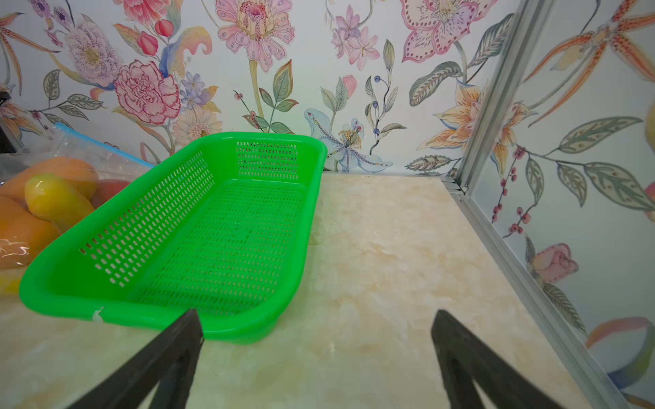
**Give me the fingertip distance to the green plastic basket at pixel (199,239).**
~34.0cm.

**Advance the TCP 9cm along its approach direction: would it remain short of the yellow mango at pixel (55,202)? Reply YES or NO.**
YES.

**left/right distance from the fingertips to the yellow mango at pixel (55,202)**
Left by 35.8cm.

